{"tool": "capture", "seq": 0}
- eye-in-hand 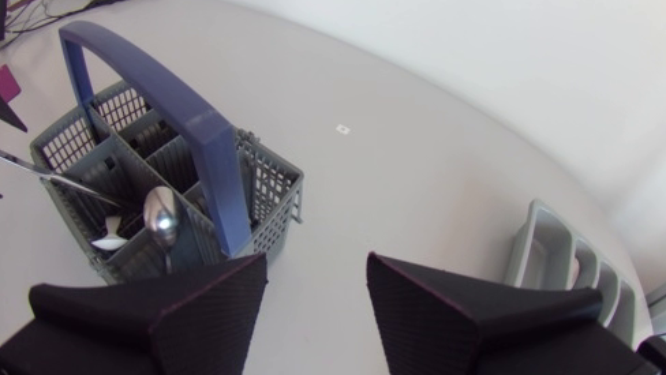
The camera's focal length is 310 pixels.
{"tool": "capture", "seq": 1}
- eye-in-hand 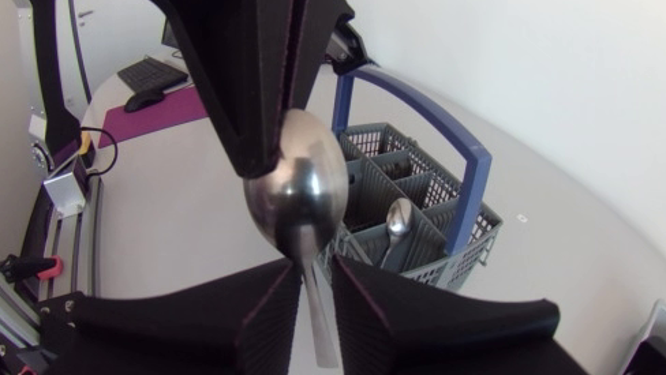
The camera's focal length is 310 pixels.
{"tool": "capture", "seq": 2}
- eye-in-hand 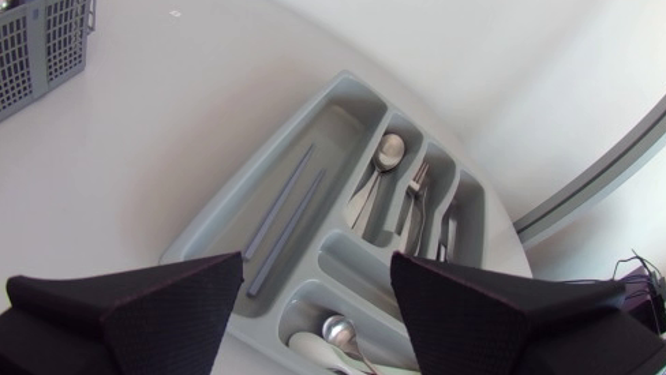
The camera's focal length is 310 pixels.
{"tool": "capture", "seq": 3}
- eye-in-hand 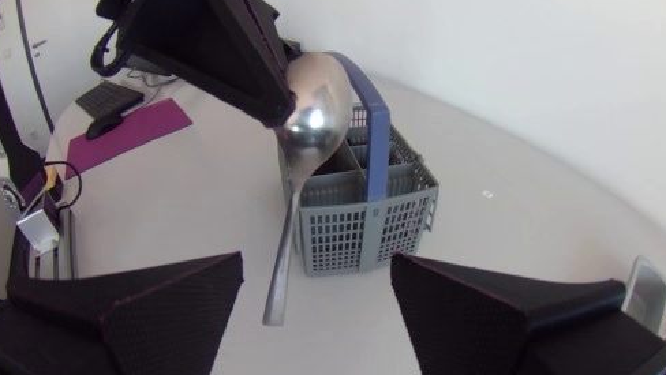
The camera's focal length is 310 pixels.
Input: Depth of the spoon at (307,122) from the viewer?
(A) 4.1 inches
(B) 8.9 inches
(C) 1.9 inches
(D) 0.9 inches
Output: (A) 4.1 inches
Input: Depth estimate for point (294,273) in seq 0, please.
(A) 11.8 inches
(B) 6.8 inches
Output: (A) 11.8 inches
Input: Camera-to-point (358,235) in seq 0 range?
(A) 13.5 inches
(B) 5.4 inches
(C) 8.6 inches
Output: (A) 13.5 inches
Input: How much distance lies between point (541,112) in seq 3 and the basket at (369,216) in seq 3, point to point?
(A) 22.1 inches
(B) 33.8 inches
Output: (A) 22.1 inches
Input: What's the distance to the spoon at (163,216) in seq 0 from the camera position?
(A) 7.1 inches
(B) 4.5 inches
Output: (A) 7.1 inches
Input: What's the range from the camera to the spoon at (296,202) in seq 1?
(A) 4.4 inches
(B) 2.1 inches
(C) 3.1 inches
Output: (C) 3.1 inches
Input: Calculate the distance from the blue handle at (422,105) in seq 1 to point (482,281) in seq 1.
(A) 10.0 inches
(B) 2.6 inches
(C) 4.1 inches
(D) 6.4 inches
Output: (A) 10.0 inches
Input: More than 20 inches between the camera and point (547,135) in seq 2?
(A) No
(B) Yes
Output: (B) Yes
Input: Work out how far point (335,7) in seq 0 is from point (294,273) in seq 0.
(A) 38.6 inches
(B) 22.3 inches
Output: (B) 22.3 inches
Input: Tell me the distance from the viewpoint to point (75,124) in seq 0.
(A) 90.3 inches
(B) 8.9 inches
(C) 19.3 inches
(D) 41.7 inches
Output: (B) 8.9 inches
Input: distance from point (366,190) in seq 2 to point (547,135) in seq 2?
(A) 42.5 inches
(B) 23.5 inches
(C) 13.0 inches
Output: (B) 23.5 inches
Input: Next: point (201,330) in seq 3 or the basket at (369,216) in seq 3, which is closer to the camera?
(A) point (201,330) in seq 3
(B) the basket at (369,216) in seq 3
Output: (A) point (201,330) in seq 3
